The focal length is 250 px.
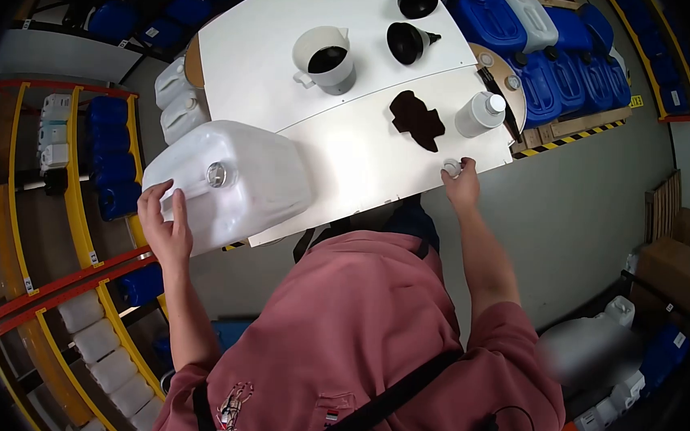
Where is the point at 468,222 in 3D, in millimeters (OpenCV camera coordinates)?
(250, 14, 460)

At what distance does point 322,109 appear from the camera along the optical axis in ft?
2.26

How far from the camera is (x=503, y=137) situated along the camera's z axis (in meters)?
0.62

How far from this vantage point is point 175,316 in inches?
11.90

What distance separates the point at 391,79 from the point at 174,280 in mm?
721

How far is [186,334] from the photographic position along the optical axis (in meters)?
0.30

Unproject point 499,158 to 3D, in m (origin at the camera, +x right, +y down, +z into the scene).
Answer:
(0.464, -0.169, 0.625)

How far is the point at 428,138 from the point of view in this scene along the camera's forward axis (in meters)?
0.65

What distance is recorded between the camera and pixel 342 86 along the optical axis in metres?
0.65

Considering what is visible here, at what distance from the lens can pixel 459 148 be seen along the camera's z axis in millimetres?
644

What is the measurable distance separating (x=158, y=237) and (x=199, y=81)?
0.80 m

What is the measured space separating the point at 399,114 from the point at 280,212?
1.394 ft

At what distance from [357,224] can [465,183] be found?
90.7cm

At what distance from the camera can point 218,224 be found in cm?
36.6

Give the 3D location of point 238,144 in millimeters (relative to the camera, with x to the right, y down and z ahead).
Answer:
(-179, -120, 379)

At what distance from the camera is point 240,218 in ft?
1.22
